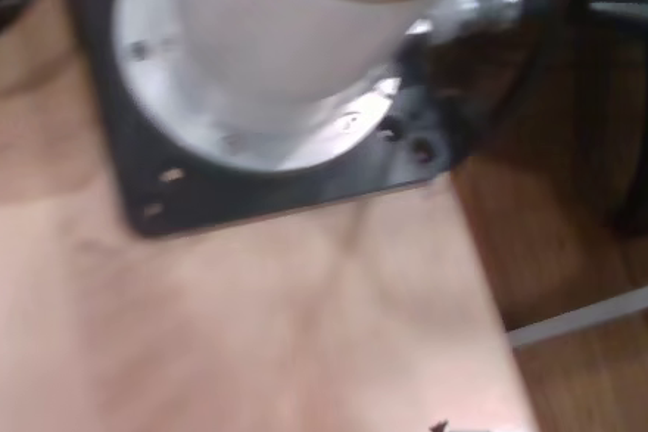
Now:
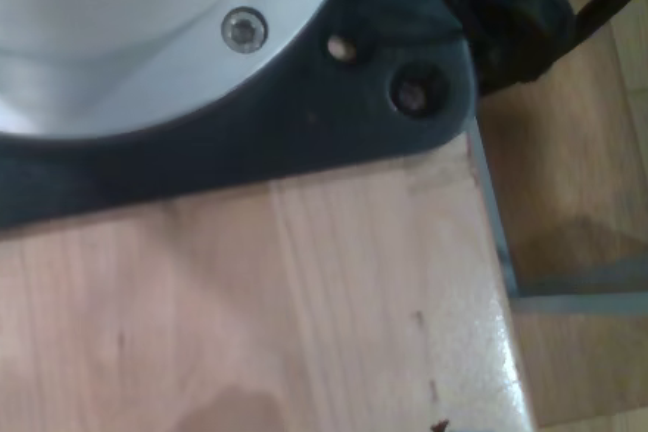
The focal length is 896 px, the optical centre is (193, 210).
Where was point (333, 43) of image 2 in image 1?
[384, 129]
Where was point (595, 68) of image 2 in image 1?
[457, 192]
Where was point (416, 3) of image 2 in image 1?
[417, 113]
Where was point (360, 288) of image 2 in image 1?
[406, 243]
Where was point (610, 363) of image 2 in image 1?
out of view
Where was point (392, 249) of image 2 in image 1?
[419, 225]
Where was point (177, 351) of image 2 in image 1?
[328, 274]
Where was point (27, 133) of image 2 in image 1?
[270, 167]
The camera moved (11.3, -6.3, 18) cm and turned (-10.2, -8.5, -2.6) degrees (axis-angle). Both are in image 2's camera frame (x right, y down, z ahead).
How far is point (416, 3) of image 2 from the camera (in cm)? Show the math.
Match in image 1: (417, 113)
Lens distortion: small
Without the rotation = (417, 113) rotated by (10.2, 8.5, 2.6) degrees = (585, -49)
Shift in x = 585 - 416 = 169 px
Pixels from centre = 585 - 193 = 392 px
Depth = (focal length * move right - pixels from centre * move ahead) / shift = (896 * 11.3 - 392 * 18) / 169 = (10124.8 - 7056) / 169 = 3068.8 / 169 = 18.2 cm
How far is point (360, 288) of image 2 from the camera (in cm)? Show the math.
Match in image 1: (406, 243)
Lens distortion: small
Without the rotation = (406, 243) rotated by (10.2, 8.5, 2.6) degrees = (557, 93)
Shift in x = 557 - 360 = 197 px
Pixels from centre = 557 - 193 = 364 px
Depth = (focal length * move right - pixels from centre * move ahead) / shift = (896 * 11.3 - 364 * 18) / 197 = (10124.8 - 6552) / 197 = 3572.8 / 197 = 18.1 cm
